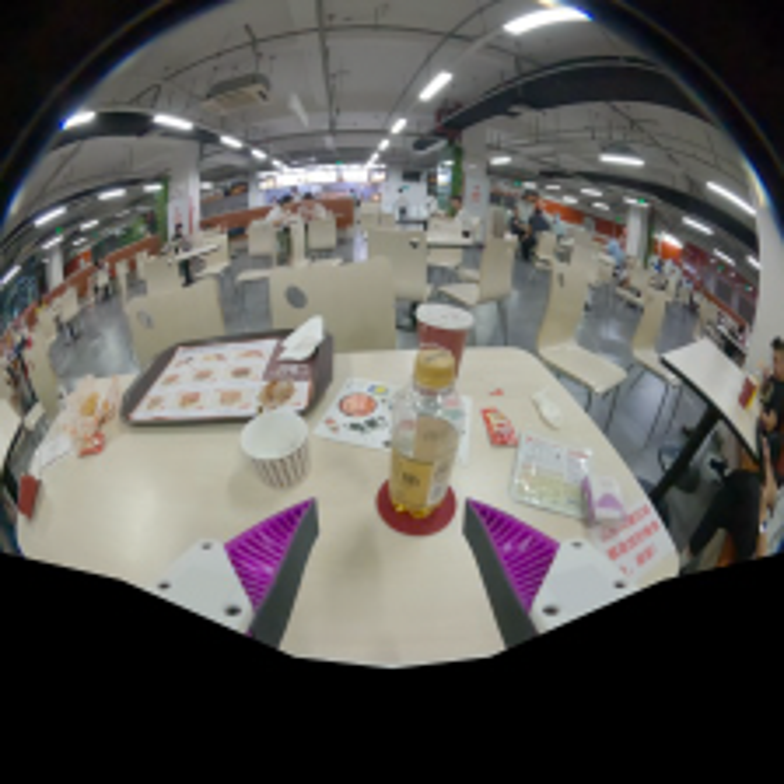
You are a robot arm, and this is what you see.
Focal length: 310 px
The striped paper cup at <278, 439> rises 57 mm from the tabletop.
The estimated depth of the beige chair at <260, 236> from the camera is 3237 mm.
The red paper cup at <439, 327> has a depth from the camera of 434 mm.
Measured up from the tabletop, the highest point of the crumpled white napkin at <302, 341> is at 42 mm.
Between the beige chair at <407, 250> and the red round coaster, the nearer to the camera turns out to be the red round coaster.
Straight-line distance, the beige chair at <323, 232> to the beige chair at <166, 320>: 3328 mm.
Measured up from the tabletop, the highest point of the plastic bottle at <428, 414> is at 184 mm.
